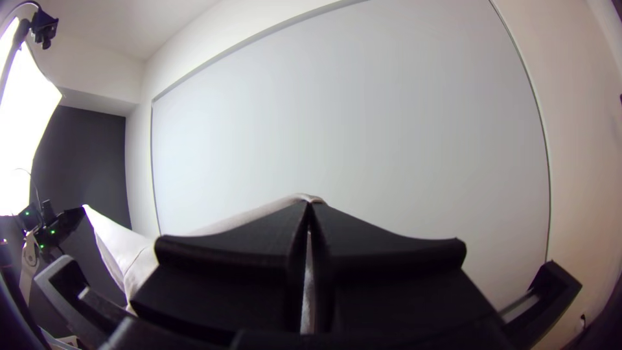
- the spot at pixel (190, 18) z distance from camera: 1.098 meters
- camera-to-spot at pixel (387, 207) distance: 0.604 meters
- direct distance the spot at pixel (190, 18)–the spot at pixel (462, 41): 1.457 meters
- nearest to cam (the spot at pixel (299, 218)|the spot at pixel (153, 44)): The spot at pixel (299, 218)
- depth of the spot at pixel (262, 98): 0.799 meters
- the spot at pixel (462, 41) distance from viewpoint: 0.527 meters
